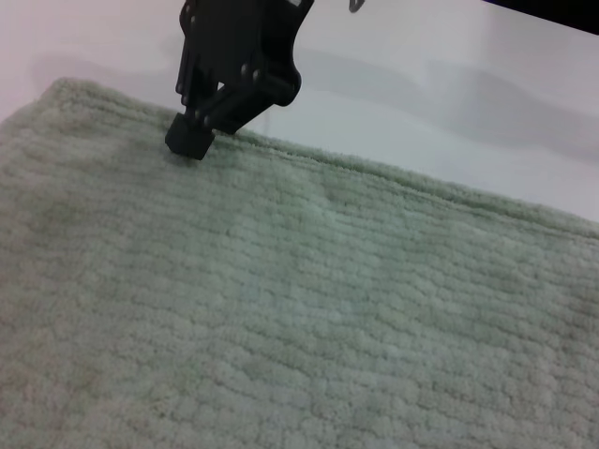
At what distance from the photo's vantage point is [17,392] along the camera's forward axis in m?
0.20

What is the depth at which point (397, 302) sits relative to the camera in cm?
26.8

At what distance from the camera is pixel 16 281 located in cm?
23.8

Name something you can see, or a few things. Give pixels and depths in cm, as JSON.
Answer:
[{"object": "ribbed towel", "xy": [282, 310], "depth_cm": 25.3}]

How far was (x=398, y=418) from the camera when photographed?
0.734 feet

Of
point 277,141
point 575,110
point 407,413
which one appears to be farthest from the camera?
point 575,110

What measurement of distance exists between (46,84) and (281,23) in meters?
0.18

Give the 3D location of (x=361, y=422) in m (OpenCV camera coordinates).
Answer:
(0.024, 0.076, 0.220)

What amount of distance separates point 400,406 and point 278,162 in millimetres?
157

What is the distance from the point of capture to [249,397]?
0.718ft

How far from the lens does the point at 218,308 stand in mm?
247

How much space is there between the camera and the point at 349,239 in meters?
0.29

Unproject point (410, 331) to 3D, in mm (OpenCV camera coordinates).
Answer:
(49, 48, 257)

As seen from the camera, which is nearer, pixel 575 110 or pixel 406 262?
pixel 406 262

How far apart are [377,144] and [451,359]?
0.17 m

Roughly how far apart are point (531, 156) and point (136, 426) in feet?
1.05

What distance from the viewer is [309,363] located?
0.772ft

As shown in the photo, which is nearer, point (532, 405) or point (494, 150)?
point (532, 405)
